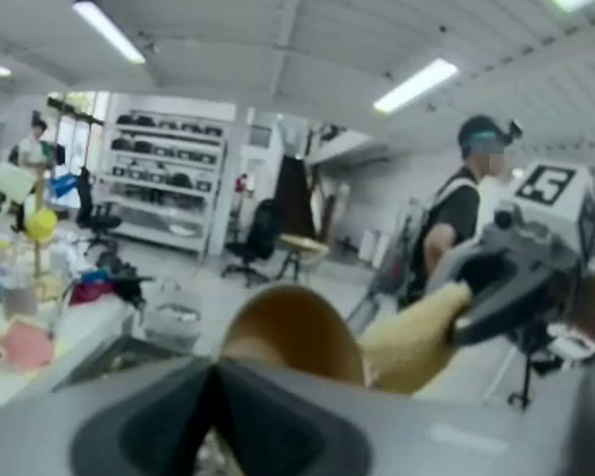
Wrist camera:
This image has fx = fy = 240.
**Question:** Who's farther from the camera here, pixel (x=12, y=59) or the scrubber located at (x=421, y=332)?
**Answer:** Pixel (x=12, y=59)

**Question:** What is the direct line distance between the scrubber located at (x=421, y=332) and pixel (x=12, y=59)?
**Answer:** 4.82 m

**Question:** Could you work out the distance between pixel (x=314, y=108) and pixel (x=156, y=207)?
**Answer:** 3.05 m

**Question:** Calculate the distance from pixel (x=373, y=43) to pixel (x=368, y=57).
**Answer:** 0.27 m

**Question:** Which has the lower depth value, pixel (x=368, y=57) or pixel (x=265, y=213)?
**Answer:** Pixel (x=368, y=57)

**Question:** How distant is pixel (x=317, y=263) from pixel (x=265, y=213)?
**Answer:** 1.15 m

